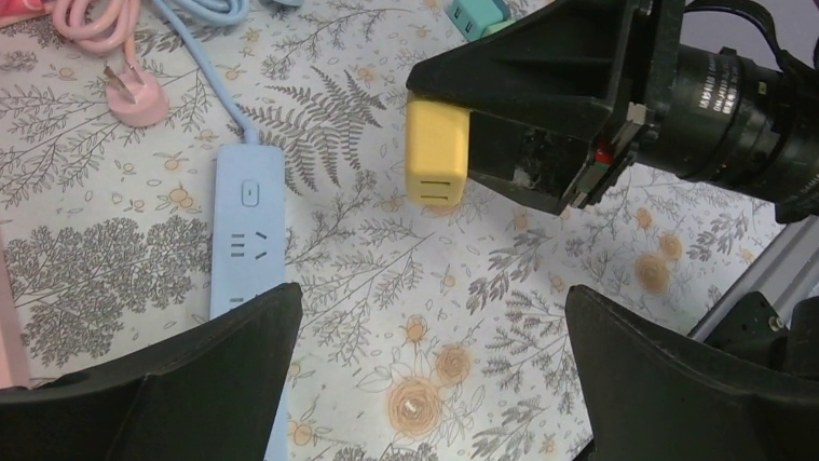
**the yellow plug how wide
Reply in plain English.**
1.0 inches or so.

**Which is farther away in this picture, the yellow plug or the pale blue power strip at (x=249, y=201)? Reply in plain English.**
The farther one is the pale blue power strip.

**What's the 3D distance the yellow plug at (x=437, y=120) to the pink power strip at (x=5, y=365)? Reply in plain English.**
Approximately 10.3 inches.

